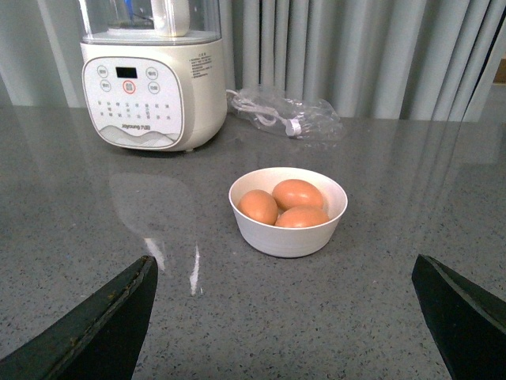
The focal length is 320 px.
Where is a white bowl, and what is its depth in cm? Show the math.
Pixel: (280, 241)
Edges: (234, 212), (343, 212)
Apparent span = 343 - 234 = 109 px
Real span ≈ 10.5 cm
Distance = focal length × real span / apparent span = 320 × 10.5 / 109 = 30.8 cm
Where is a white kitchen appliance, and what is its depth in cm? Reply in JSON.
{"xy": [153, 70], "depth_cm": 42.1}
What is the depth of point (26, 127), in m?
0.636
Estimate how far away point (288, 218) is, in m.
0.291
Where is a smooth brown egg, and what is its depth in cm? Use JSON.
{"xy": [257, 205], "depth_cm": 31.2}
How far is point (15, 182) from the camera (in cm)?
43.4
